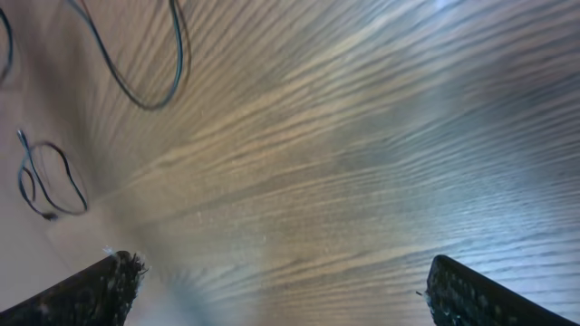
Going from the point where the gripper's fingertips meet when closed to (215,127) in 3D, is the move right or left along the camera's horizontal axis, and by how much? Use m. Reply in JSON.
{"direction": "left", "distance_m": 0.071}

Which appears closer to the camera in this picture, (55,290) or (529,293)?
(55,290)

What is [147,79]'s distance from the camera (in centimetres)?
31.1

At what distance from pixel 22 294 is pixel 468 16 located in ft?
3.529

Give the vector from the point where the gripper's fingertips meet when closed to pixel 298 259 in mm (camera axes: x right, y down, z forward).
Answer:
(12, 67, 212)

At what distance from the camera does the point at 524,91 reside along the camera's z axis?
0.518 feet

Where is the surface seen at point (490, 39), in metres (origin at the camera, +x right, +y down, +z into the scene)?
(0.109, -0.066, 0.156)

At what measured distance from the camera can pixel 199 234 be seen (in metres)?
0.386

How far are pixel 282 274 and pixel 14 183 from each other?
0.801 metres

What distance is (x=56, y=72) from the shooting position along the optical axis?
40.4cm

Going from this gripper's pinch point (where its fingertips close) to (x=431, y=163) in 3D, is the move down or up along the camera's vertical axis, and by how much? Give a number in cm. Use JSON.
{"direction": "up", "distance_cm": 3.4}

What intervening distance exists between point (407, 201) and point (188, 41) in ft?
0.751

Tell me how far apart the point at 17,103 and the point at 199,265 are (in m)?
0.444

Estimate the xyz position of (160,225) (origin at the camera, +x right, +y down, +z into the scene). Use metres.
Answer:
(-0.186, 0.094, 0.431)

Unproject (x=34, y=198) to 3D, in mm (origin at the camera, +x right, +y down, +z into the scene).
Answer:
(-610, 89, 704)

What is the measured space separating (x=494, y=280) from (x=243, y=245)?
24.3cm

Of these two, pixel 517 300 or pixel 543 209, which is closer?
pixel 517 300

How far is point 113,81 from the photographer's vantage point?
34.5cm

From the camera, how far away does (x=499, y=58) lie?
6.20 inches

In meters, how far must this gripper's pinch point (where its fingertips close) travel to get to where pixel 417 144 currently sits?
0.144

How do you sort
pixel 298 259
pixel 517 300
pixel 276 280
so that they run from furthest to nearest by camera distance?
pixel 276 280 > pixel 298 259 > pixel 517 300

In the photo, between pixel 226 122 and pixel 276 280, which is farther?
pixel 276 280

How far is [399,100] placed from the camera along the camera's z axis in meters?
0.193

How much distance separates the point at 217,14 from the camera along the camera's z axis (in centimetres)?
23.6

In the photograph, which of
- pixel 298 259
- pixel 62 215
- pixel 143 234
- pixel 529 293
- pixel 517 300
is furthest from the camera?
pixel 62 215

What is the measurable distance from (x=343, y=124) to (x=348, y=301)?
18.6 cm

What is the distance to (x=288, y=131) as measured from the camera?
247 mm
